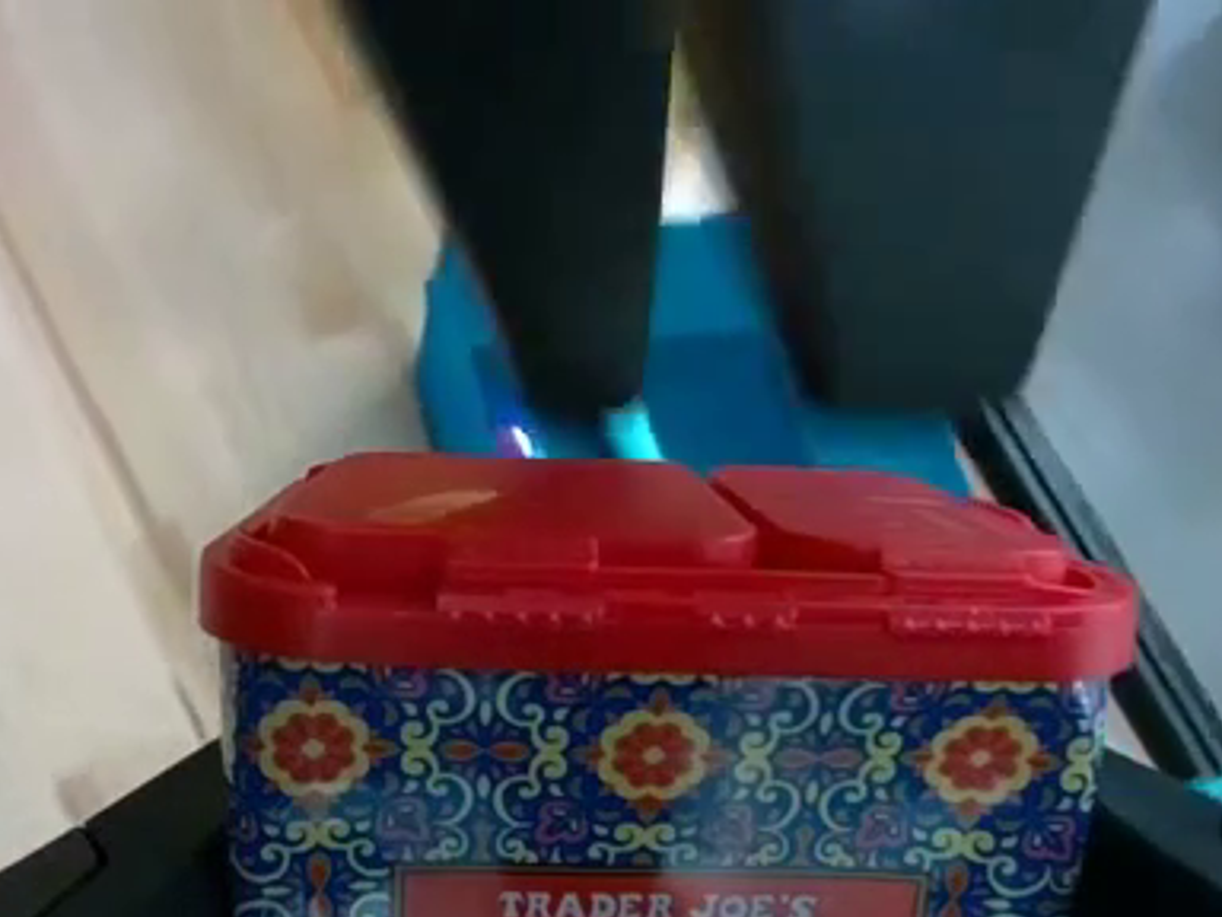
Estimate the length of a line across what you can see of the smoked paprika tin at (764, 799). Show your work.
Actual span: about 5.8 cm
Edges: (230, 799), (1093, 799)
Apparent span = 1093 - 230 = 863 px
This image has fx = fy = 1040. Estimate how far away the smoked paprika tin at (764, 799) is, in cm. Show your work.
Distance = focal length * actual span / apparent span = 1040 * 5.8 / 863 = 7.0 cm
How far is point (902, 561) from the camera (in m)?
0.070
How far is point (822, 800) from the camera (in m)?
0.069
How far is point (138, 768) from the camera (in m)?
0.318
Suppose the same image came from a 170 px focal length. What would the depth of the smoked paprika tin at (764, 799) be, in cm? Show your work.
Distance = focal length * actual span / apparent span = 170 * 5.8 / 863 = 1.1 cm
